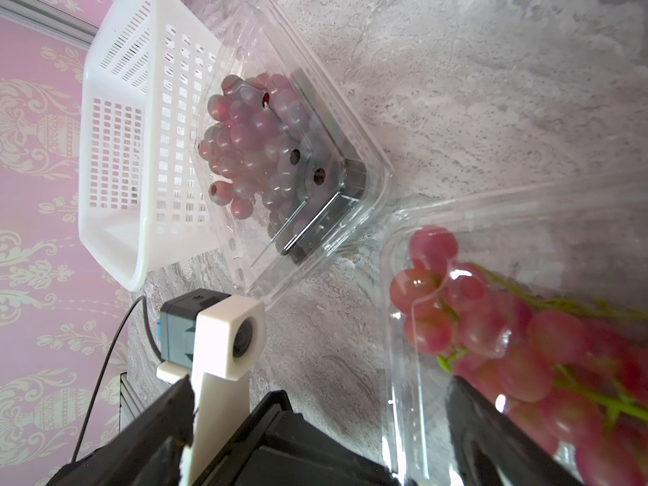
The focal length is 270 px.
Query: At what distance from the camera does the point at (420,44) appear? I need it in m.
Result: About 0.176 m from the camera.
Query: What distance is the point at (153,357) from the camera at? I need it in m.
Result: Somewhere near 0.511 m.
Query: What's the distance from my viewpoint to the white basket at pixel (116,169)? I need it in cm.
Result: 45.4 cm from the camera.
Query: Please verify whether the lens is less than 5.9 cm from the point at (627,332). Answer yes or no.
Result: no
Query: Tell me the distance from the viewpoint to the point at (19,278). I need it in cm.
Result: Depth: 52.9 cm.
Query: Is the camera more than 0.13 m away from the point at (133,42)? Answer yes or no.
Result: yes
